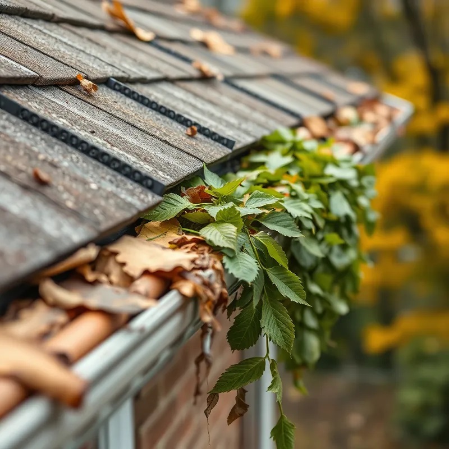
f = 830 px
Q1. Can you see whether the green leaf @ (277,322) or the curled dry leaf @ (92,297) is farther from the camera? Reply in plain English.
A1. The green leaf is further away.

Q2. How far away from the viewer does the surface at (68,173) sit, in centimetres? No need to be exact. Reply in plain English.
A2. Somewhere near 76 cm.

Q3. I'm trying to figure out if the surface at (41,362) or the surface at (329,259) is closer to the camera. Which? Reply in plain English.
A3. Pretty sure it's the surface at (41,362).

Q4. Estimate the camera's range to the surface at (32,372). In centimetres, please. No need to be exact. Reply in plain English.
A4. Roughly 60 cm from the viewpoint.

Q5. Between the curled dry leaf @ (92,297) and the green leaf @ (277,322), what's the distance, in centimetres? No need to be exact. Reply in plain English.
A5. Close to 23 cm.

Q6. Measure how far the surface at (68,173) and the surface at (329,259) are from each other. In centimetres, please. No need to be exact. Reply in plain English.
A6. That's roughly 51 cm.

